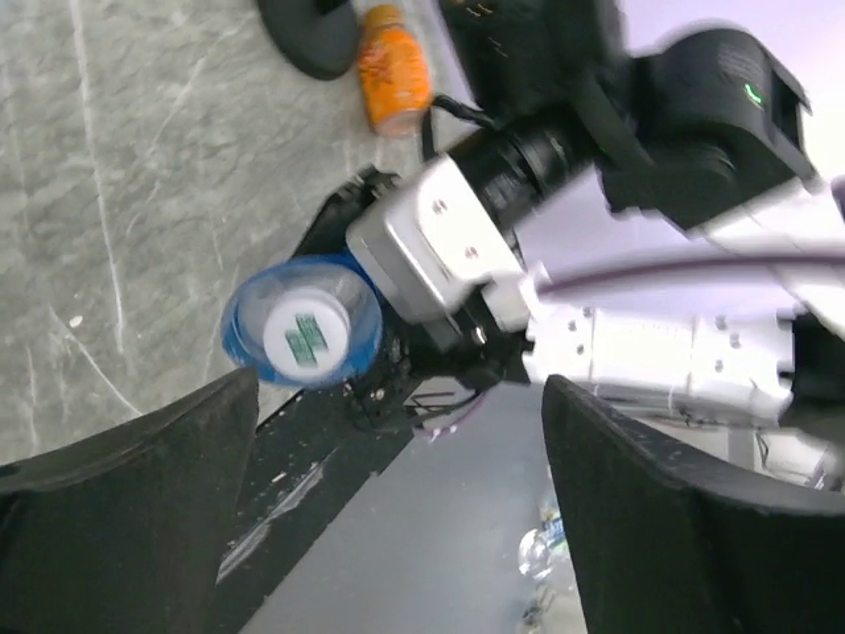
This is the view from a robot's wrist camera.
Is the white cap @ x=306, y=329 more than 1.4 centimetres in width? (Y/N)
Y

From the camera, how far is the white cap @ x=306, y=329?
181 millimetres, roughly.

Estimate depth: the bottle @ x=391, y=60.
About 499 millimetres.

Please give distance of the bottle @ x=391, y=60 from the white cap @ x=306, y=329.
408 millimetres or so.

